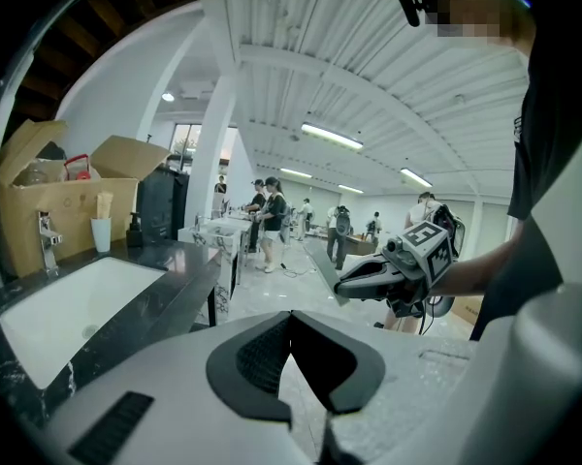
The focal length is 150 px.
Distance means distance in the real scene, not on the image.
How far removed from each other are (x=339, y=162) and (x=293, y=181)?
1.510 metres

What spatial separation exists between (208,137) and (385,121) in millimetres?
2576

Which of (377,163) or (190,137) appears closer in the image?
(377,163)

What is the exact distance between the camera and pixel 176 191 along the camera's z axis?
4.593 feet

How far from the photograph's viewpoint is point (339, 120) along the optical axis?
219.6 centimetres

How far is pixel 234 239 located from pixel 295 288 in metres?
1.411

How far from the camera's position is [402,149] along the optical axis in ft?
7.885

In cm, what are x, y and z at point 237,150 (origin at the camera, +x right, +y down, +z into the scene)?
(-168.0, -258.3, 413.8)

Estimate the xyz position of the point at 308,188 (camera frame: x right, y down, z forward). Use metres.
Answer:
(0.560, -1.387, 4.485)

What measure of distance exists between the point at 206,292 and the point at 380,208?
4914 millimetres

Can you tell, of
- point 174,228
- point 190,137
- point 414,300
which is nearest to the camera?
point 414,300

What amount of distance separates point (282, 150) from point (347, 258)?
3455mm

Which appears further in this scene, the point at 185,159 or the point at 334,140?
the point at 185,159

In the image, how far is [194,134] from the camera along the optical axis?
3.754 meters

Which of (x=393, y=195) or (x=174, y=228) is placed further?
(x=393, y=195)

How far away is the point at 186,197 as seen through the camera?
1.397 meters

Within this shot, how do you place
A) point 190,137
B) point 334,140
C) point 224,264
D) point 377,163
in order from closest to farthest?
point 224,264 → point 334,140 → point 377,163 → point 190,137

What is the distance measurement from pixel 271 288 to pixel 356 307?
126.0 centimetres

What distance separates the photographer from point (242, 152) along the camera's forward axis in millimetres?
4270

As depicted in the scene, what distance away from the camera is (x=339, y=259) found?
9.556 feet

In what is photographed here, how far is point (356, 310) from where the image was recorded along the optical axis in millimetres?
1770

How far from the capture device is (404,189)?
3.851 m

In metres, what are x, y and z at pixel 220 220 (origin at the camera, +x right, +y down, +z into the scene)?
(-0.926, -0.164, 1.826)
